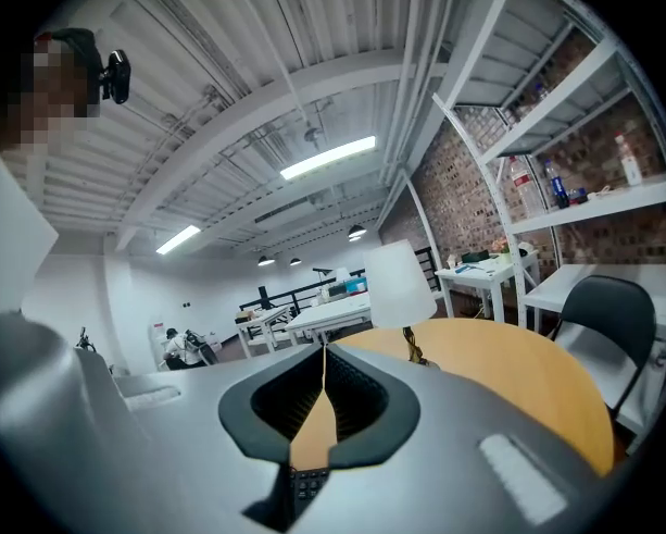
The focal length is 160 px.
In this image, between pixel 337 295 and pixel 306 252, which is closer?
pixel 337 295

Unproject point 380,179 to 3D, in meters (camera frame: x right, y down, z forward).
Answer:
(1.072, -1.921, 3.326)

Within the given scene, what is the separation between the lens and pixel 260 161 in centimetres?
223.9

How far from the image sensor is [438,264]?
2.907m

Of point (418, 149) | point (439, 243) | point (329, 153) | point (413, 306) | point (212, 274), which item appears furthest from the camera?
point (212, 274)

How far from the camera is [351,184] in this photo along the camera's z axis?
3846 mm

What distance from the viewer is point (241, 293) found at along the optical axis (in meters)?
5.411

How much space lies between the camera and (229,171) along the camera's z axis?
2158 mm

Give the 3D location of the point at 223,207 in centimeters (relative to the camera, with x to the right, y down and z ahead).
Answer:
(-239.6, -132.0, 305.0)

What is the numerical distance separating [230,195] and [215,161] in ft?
3.334

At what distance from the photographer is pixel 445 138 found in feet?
5.233

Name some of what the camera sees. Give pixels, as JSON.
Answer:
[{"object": "keyboard", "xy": [304, 484]}]

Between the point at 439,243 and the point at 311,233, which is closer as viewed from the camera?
the point at 439,243

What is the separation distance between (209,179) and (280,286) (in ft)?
13.312

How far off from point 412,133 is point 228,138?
2.665 m

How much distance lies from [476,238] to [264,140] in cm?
322.1

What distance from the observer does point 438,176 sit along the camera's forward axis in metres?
2.148

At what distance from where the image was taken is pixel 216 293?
4550mm
